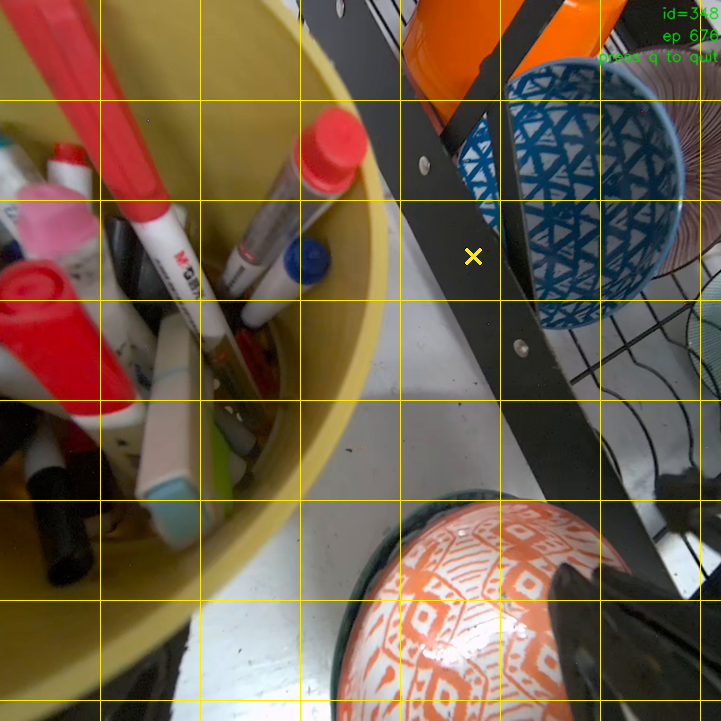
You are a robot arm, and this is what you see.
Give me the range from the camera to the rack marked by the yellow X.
19.1 centimetres.

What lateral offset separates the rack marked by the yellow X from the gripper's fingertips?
Right 5.3 centimetres.

